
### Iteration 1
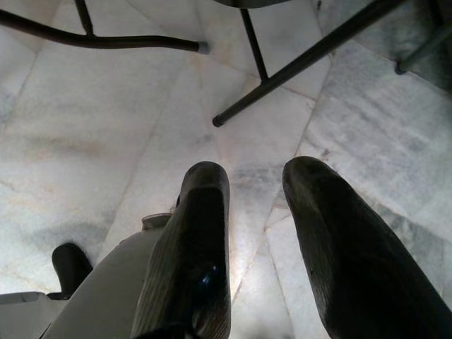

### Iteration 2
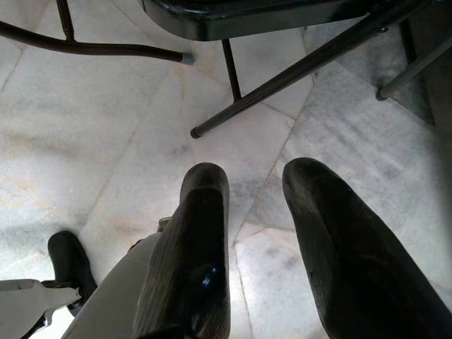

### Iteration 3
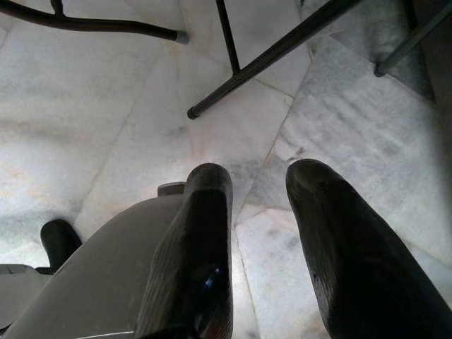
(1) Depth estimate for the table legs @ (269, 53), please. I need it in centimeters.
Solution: Roughly 39.8 cm.
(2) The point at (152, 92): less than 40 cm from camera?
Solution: No.
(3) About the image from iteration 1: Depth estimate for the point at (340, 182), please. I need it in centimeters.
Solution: Roughly 8.5 cm.
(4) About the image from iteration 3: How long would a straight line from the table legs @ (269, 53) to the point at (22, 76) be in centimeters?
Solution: Roughly 56.6 cm.
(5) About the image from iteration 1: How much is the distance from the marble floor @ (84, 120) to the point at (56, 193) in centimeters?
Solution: Roughly 18.0 cm.
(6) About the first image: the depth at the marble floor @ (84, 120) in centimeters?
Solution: Roughly 64.8 cm.
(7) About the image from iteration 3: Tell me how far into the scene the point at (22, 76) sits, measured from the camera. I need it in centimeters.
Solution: Roughly 62.7 cm.
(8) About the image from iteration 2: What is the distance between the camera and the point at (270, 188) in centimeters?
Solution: Roughly 65.8 cm.
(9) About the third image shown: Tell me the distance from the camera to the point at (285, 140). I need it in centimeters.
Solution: Roughly 64.6 cm.
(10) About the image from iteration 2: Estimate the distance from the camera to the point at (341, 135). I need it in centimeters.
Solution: Roughly 66.4 cm.
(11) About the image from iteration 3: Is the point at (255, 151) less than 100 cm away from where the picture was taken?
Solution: Yes.
